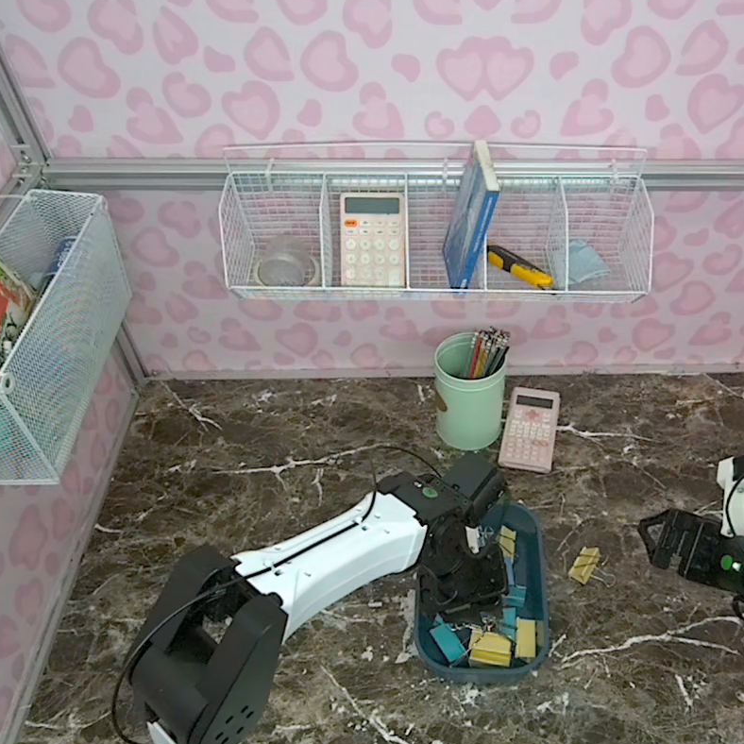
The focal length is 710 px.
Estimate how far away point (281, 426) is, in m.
1.164
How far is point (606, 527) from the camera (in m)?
1.035
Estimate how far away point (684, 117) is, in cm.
93.8
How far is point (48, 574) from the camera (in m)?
1.013
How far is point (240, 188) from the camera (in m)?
0.950
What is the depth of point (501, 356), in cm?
104.0
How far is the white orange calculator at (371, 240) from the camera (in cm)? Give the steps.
Opposite edges: (371, 192), (371, 288)
Physical size ≈ 12.8 cm
Apparent size = 288 − 192 = 96 px
Depth = focal length × physical size ÷ apparent size = 710 × 12.8 ÷ 96 = 94.7 cm
